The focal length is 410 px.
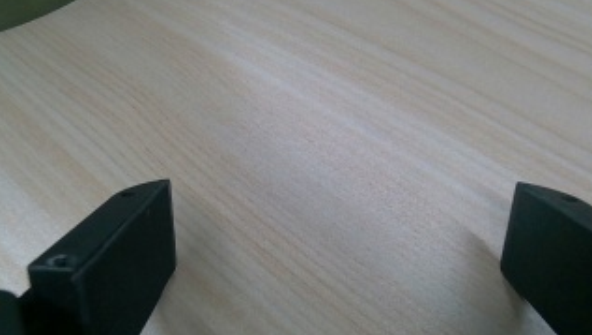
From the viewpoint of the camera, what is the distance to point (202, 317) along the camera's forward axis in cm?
9.9

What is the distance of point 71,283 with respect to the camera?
0.056 meters

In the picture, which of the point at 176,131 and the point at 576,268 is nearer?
the point at 576,268

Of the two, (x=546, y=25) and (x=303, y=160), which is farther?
(x=546, y=25)

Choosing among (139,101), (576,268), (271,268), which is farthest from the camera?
(139,101)

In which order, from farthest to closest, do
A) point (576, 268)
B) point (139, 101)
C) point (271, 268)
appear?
point (139, 101) > point (271, 268) > point (576, 268)

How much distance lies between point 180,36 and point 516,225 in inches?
4.73

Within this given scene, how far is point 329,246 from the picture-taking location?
0.350ft

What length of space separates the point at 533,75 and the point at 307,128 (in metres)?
0.078

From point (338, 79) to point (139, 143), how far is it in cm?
6.6

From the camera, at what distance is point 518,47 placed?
0.140 meters

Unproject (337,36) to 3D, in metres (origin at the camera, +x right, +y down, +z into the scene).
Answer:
(0.014, -0.046, 0.143)

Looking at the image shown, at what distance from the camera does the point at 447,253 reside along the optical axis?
106 mm

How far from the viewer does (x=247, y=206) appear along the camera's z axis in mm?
112

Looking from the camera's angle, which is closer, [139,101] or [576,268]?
[576,268]

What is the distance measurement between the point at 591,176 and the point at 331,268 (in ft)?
0.265

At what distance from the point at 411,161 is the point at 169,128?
7.4cm

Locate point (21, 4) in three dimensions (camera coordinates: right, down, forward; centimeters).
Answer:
(-9.6, -5.7, 14.1)

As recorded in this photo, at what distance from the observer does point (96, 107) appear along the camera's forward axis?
12.9 centimetres

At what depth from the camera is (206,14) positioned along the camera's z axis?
148mm

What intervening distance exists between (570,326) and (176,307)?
0.083 meters

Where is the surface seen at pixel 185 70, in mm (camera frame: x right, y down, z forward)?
(-37, -32, 136)

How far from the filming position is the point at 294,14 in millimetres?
148
